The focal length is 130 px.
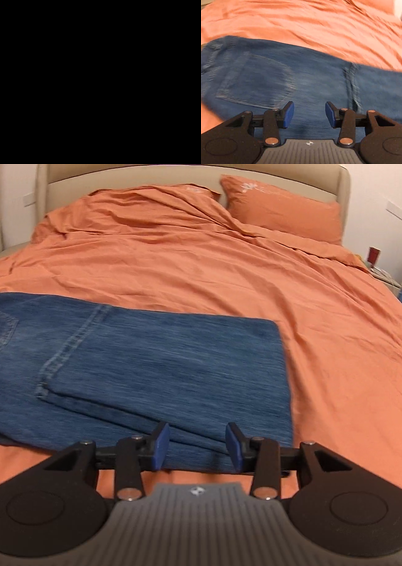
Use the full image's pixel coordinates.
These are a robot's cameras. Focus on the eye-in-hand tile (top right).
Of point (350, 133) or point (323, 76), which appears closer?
point (350, 133)

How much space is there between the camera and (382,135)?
0.06 m

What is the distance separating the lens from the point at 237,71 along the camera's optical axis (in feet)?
0.80

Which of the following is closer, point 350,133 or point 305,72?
point 350,133

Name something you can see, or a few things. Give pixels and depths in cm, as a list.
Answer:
- jeans [309,82]: 28.4 cm

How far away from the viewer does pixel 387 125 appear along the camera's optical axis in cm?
7.2

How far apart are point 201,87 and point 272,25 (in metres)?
0.33

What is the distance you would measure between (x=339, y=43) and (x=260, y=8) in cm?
41.7

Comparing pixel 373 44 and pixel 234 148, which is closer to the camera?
pixel 234 148

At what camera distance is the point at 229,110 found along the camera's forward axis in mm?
190

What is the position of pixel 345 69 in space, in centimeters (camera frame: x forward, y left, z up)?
(33.0, -12.2, 3.2)

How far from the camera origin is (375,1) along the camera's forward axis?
2.786 feet

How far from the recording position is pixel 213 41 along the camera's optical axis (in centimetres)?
25.4

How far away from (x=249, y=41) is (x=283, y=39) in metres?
0.12

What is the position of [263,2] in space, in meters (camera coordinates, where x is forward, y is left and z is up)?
(0.559, 0.214, 0.422)

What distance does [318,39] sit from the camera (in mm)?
401

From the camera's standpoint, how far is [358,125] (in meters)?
0.09

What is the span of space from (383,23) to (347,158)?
0.94 m
